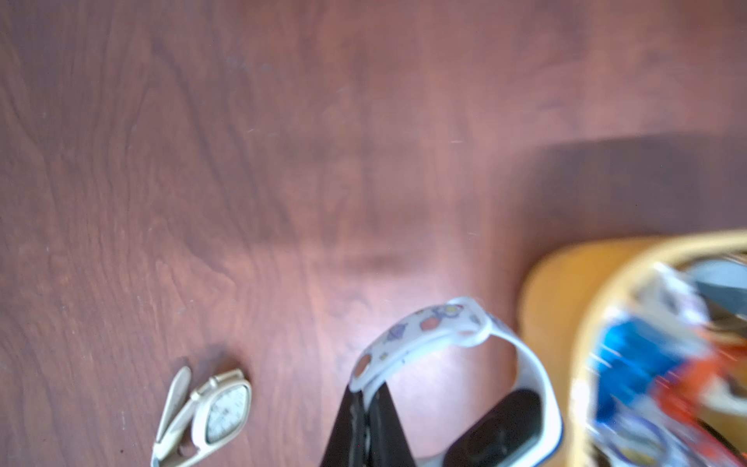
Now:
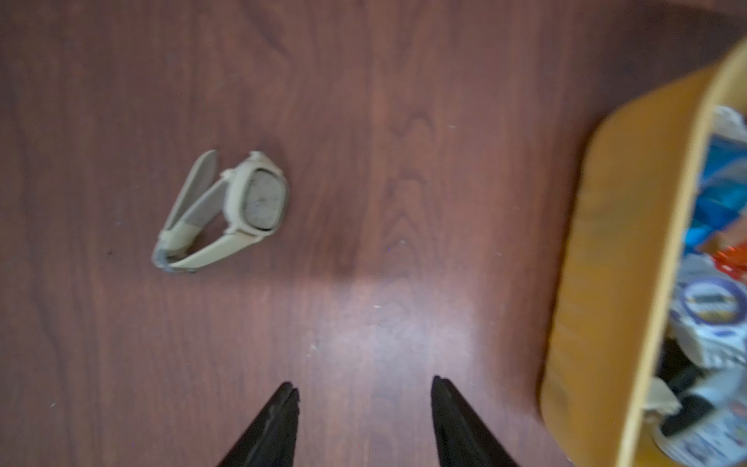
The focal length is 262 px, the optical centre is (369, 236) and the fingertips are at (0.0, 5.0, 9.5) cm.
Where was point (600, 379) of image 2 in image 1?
out of view
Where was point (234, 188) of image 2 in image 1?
[199, 417]
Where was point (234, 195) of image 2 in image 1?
[199, 423]
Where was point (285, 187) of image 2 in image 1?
[246, 387]
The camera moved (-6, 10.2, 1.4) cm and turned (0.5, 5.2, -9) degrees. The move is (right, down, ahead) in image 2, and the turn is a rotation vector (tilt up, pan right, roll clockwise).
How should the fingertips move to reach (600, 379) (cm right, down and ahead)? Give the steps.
In image 1: out of view, so can't triangulate
Depth by eye ≈ 13.2 cm
Right of the camera ≈ 11.8 cm
Down from the camera ≈ 6.8 cm
From the fingertips = (right, down, depth) - fingertips = (11.8, 6.8, 13.2) - (0.0, 5.0, 9.5) = (11.8, 1.8, 3.7) cm
Would the fingertips close on that exact spot? no
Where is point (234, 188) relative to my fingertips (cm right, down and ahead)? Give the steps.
In image 1: (199, 417)
Lens distortion: small
Without the rotation = (199, 417) rotated by (-0.5, -5.2, 9) degrees = (132, 401)
Shift in y = 401 - 188 = 213 px
Pixels from centre = 401 - 236 = 165 px
Depth = (focal length * move down - pixels from centre * move ahead) / shift = (262 * 10.2 - 165 * 1.4) / 213 = (2672.4 - 231) / 213 = 2441.4 / 213 = 11.5 cm
Right of the camera = (x - centre x) * depth / focal length = (234 - 369) * 11.5 / 262 = -5.9 cm
Down from the camera = (y - centre y) * depth / focal length = (188 - 236) * 11.5 / 262 = -2.1 cm
From the fingertips = (right, down, depth) - fingertips = (-5.9, -2.1, 11.5) - (0.0, 5.0, 9.5) = (-5.9, -7.1, 2.0) cm
Would the fingertips close on that exact spot? no
